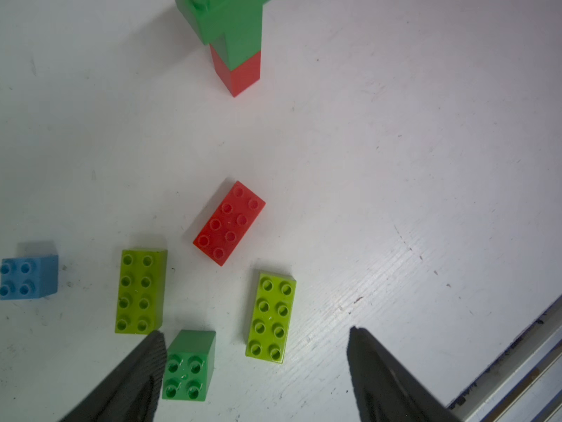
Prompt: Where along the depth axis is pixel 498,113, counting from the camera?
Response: Estimated at 10.1 in.

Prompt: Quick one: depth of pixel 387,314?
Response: It's about 9.0 in away.

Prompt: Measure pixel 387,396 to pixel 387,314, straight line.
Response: 6.8 in or so.

